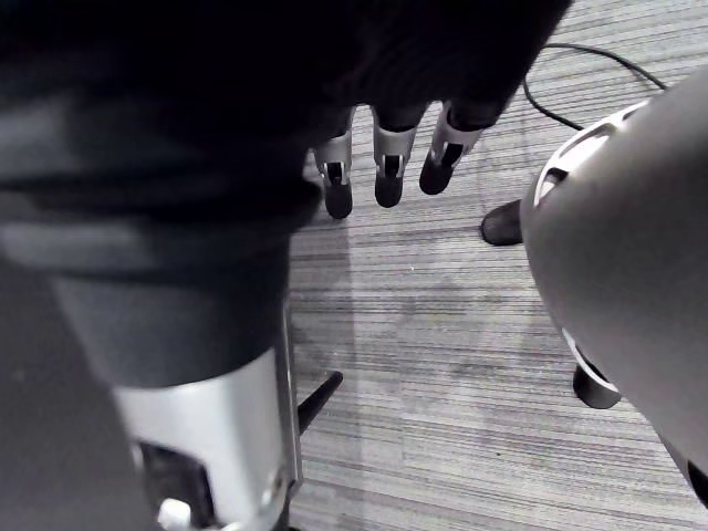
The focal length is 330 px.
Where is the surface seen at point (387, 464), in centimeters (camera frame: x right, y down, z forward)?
(8.9, 38.0, 68.6)

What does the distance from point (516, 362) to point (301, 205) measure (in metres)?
0.618

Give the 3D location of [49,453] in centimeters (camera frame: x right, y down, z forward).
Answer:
(-16.2, 9.7, 18.3)

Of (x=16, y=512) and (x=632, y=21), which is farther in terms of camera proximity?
(x=632, y=21)

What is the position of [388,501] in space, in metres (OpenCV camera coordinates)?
(0.092, 0.462, 0.694)

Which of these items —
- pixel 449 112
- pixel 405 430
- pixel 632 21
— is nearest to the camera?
pixel 449 112

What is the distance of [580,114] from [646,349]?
1.717 feet

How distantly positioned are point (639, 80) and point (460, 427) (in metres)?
0.620

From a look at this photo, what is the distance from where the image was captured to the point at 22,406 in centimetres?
17.3

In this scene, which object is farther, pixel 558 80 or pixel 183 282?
pixel 558 80

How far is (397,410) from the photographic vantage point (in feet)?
2.188

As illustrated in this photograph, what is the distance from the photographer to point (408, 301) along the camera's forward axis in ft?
2.094

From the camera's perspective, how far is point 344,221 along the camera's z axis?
0.673 meters

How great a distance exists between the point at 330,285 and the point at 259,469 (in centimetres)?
62.3

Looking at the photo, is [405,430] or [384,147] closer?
[384,147]

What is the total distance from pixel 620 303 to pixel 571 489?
0.604 metres

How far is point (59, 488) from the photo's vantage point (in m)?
0.187

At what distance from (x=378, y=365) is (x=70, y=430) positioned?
0.537 m

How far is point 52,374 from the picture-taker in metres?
0.186

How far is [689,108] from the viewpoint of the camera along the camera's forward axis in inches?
4.82

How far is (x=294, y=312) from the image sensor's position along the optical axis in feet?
2.420

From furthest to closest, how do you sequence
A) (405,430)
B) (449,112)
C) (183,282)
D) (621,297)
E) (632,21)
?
(405,430)
(632,21)
(621,297)
(449,112)
(183,282)

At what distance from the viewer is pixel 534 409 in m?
0.574
